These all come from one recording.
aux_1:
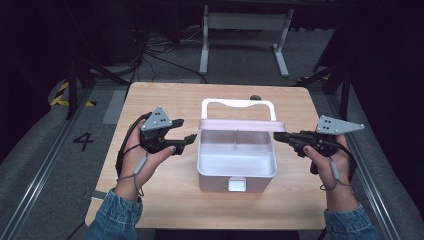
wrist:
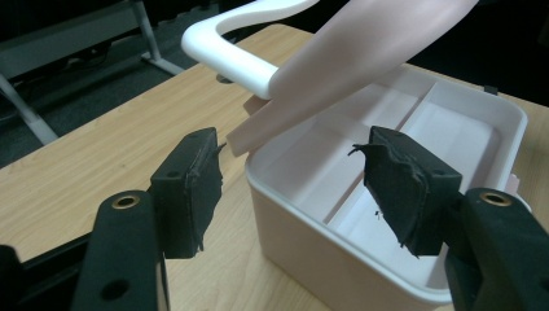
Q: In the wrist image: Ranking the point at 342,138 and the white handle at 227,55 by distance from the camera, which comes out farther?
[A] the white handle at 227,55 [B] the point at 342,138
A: [B] the point at 342,138
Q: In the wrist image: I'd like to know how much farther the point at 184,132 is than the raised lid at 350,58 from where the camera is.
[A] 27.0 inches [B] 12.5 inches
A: [B] 12.5 inches
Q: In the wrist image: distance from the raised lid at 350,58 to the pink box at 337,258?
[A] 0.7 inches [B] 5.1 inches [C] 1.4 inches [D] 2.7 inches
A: [B] 5.1 inches
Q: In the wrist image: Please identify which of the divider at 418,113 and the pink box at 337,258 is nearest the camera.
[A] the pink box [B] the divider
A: [A] the pink box
